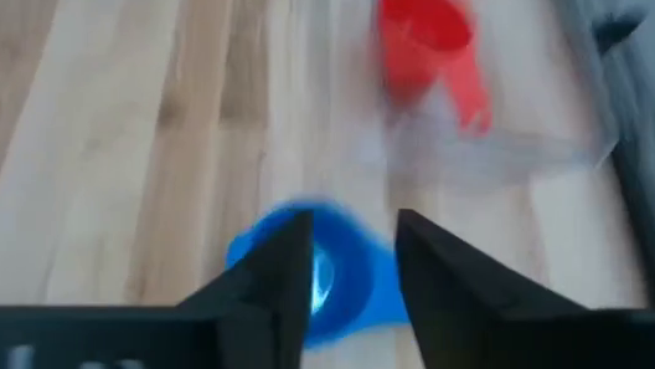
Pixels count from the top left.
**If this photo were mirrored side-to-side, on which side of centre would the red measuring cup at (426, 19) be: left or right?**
left

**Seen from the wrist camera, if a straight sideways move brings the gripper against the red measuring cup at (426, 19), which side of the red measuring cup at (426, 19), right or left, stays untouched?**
right

